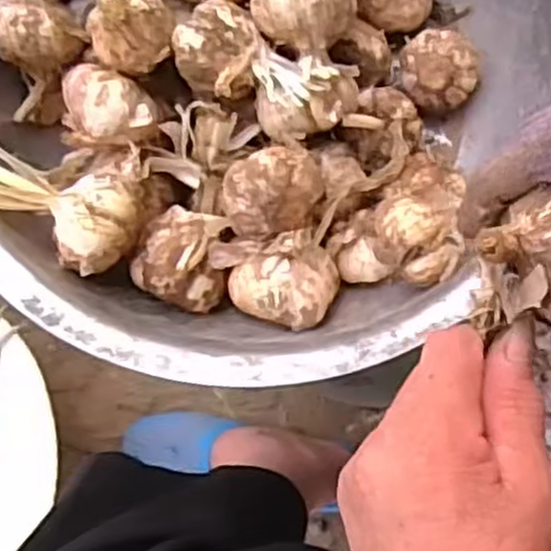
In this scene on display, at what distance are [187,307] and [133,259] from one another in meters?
0.037

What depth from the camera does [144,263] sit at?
1.340 ft

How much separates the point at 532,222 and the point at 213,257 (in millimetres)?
190

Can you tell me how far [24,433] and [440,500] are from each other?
0.542 m

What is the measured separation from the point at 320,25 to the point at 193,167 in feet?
0.329

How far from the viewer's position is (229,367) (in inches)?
13.80

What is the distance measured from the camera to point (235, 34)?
0.397 m

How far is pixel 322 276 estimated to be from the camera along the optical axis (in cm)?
39.9

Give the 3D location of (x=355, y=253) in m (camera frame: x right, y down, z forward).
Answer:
(0.045, -0.012, 0.412)

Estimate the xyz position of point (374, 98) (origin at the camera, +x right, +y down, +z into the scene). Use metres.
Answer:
(0.057, -0.099, 0.425)

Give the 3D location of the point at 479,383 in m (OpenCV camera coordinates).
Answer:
(0.073, 0.039, 0.261)

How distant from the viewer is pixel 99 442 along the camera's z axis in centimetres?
83.3

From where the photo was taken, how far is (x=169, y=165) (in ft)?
1.387

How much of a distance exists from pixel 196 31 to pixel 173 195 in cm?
9.0

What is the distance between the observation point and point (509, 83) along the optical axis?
0.430 m

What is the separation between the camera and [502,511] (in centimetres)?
24.4

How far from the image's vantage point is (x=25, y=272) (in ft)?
1.242
